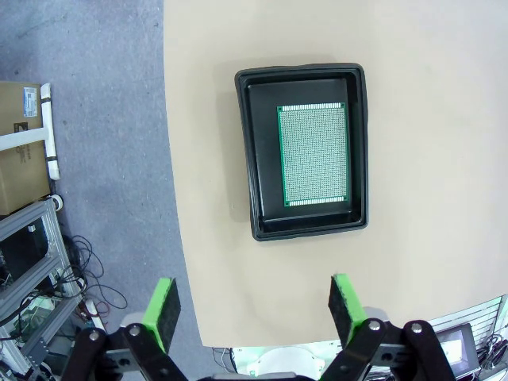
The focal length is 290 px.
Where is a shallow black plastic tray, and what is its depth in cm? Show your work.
Position in the image: (265, 89)
Edge pixels: (246, 156), (366, 142)
Apparent size = sqrt((366 - 246)^2 + (156 - 142)^2) = 121 px
True size: about 13.3 cm
Distance from the camera = focal length * true size / apparent size = 290 * 13.3 / 121 = 31.9 cm
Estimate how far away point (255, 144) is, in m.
0.32
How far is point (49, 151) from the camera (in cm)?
115.9
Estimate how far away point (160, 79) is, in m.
1.10
